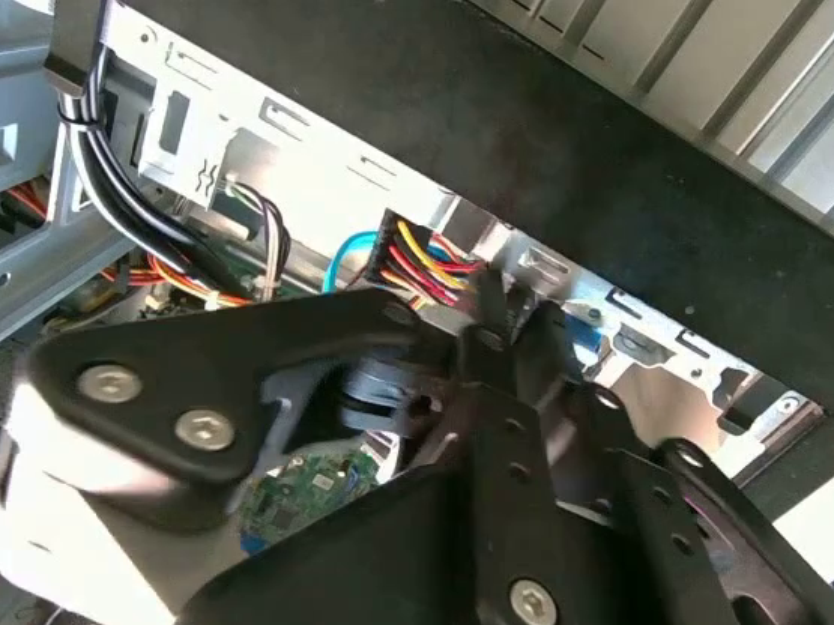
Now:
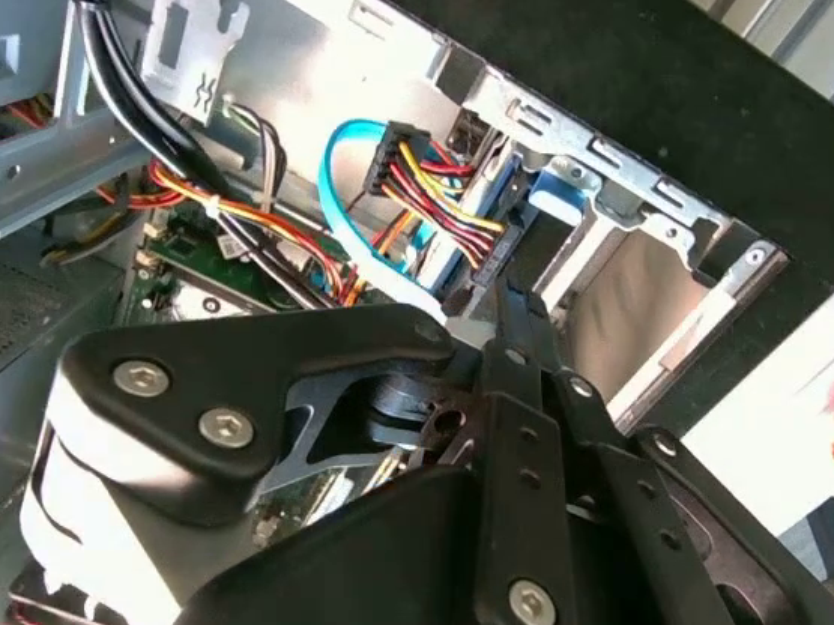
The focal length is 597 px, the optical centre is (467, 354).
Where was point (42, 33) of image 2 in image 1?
[43, 118]
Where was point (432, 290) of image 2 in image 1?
hidden
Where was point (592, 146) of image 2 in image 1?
[612, 297]
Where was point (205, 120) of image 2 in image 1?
[206, 204]
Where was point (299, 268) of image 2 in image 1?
hidden
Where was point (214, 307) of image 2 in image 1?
hidden
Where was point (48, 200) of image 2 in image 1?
[42, 299]
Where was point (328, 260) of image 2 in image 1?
hidden
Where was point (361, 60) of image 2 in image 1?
hidden
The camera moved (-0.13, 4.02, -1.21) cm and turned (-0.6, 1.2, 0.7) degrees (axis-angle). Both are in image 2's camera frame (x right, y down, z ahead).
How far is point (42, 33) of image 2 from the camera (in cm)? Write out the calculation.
Match in image 1: (43, 118)
Lens distortion: small
Corrected for the turn = (43, 118) rotated by (0.6, -1.2, -0.7) degrees = (19, 112)
Parallax in y = 112 - 33 = 79 px
Pixels from centre = 112 - 354 = -242 px
Depth = (focal length × move down - pixels from centre × move ahead) / parallax = (597 × 4.02 - (-242) × (-1.21)) / 79 = (2399.94 - 292.82) / 79 = 2107.12 / 79 = 26.7 cm
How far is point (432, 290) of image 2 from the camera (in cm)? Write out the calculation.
Match in image 1: hidden, so can't triangulate
Depth by eye ≈ 21.0 cm
